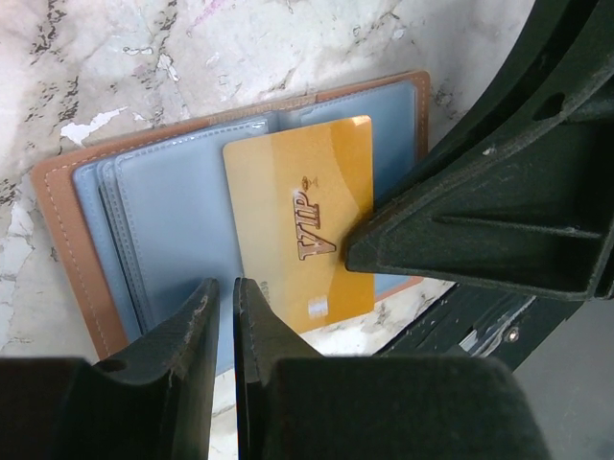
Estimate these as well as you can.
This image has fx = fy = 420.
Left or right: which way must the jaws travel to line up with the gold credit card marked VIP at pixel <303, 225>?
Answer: right
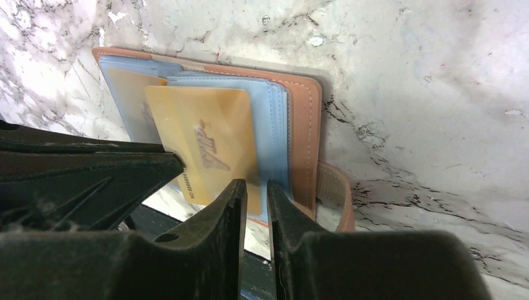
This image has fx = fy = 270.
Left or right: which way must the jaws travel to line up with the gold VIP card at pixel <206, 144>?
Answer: left
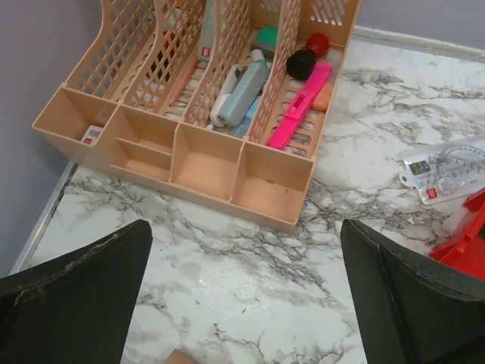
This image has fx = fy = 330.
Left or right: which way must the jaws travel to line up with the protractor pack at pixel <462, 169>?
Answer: right
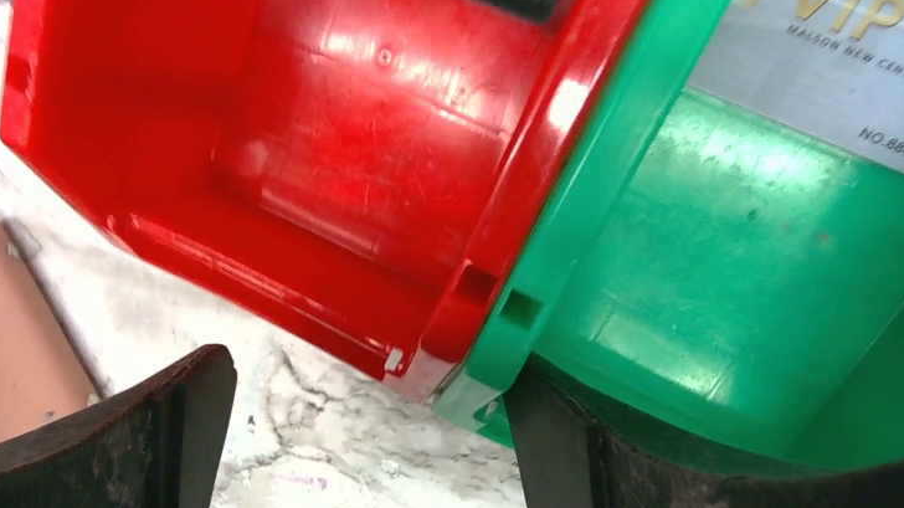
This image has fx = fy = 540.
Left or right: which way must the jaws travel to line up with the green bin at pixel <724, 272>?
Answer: right
